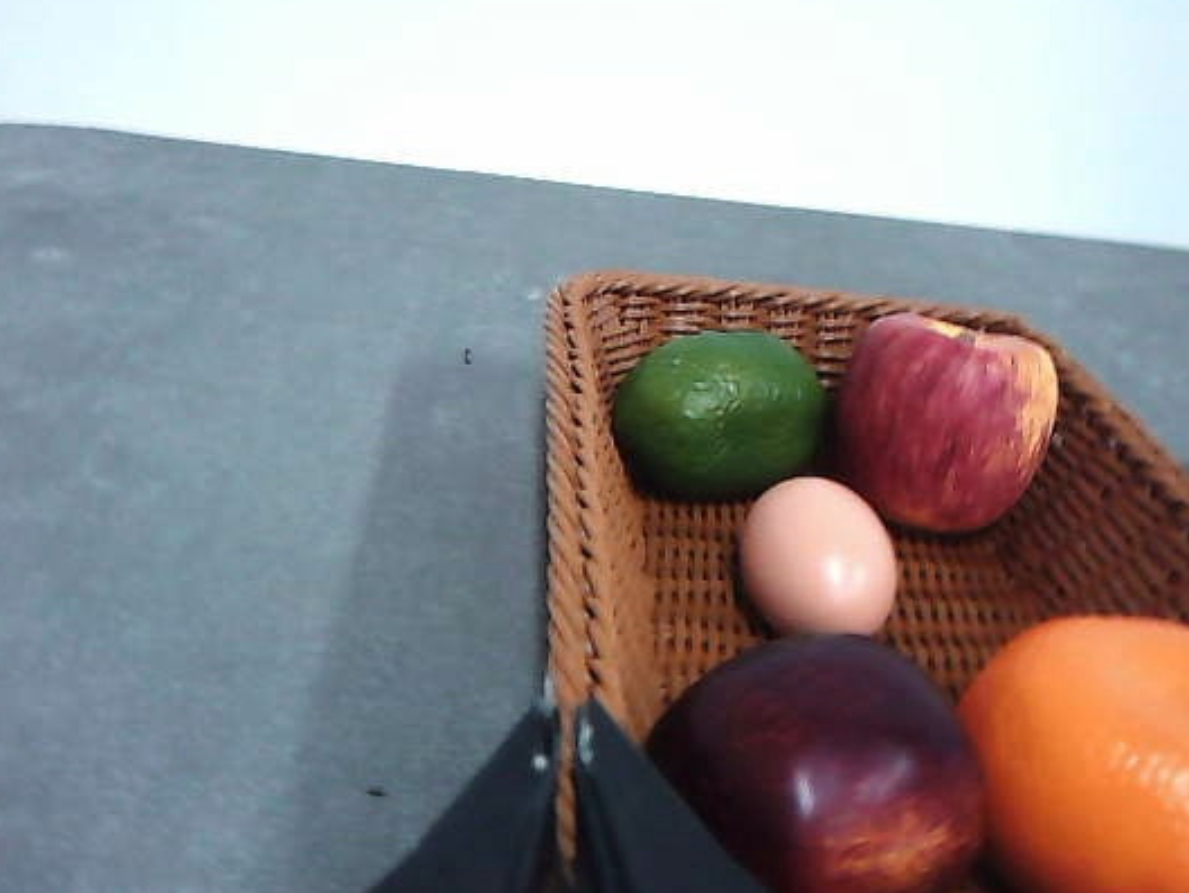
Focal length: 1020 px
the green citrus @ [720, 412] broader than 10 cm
no
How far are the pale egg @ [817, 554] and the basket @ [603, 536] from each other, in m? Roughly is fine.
0.07 m
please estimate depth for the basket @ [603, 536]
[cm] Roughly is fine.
25 cm
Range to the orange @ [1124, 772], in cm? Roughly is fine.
21 cm
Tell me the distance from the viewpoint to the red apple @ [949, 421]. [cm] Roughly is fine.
33 cm
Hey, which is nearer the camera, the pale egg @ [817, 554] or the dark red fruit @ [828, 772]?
the dark red fruit
